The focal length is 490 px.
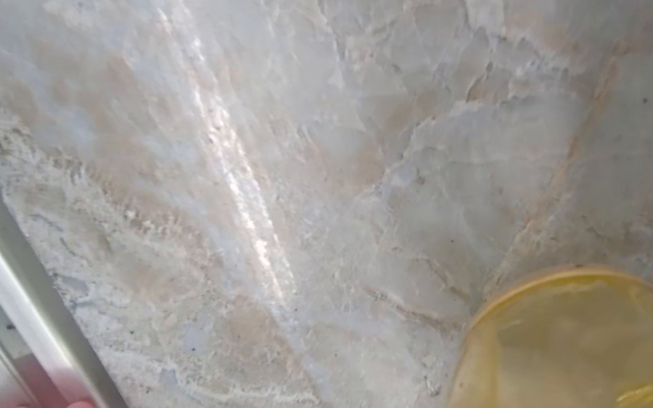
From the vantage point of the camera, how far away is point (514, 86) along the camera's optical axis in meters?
0.114

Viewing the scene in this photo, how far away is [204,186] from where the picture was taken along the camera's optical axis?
0.132 meters

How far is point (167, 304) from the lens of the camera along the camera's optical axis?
14.7cm

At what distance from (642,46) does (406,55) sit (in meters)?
0.056

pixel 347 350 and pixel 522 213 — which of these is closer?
pixel 522 213

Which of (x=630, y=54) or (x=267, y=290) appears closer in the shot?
(x=630, y=54)

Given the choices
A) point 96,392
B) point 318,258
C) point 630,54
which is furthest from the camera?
point 96,392

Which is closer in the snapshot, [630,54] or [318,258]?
[630,54]

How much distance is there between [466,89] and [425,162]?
0.019 meters

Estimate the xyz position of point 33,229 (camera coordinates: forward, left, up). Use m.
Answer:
(0.142, 0.074, -0.007)

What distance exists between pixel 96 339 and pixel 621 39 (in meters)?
0.161

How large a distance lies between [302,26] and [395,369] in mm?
95

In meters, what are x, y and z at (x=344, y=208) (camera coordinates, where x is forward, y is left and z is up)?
(0.131, -0.005, -0.002)

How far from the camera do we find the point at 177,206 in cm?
13.5

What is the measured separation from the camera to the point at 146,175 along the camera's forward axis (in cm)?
13.3

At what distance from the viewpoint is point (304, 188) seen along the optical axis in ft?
0.425

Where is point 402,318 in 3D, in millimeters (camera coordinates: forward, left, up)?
(141, -23, -32)

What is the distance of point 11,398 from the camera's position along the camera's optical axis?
0.167 m

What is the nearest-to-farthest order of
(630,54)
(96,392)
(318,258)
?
(630,54)
(318,258)
(96,392)

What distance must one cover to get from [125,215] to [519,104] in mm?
103

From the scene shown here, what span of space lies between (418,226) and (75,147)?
0.086 meters

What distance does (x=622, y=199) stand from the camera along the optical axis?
12.1 centimetres

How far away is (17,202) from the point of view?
5.50 inches
